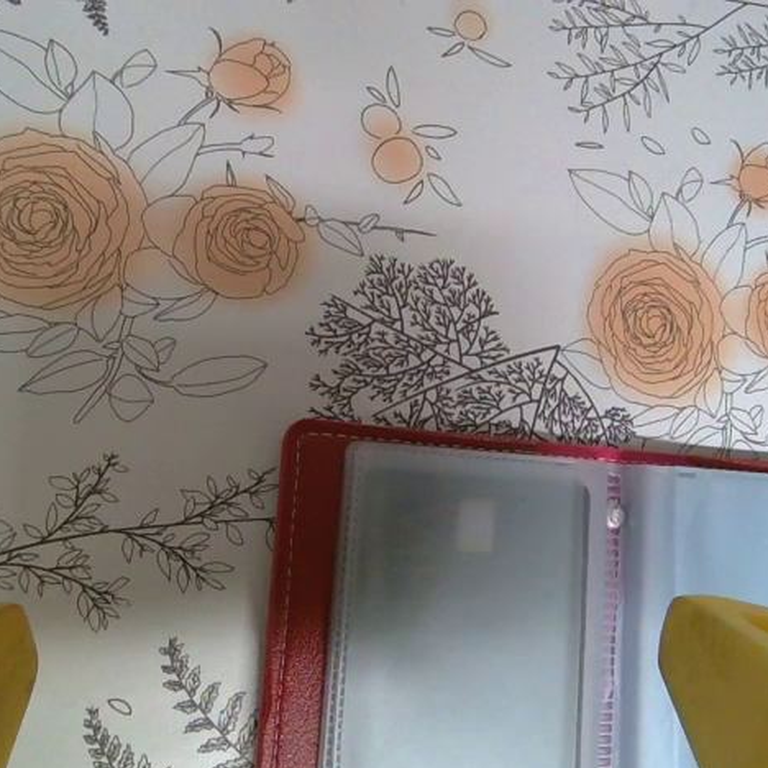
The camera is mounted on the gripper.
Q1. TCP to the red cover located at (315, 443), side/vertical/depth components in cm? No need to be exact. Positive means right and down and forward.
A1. -1, +0, +5

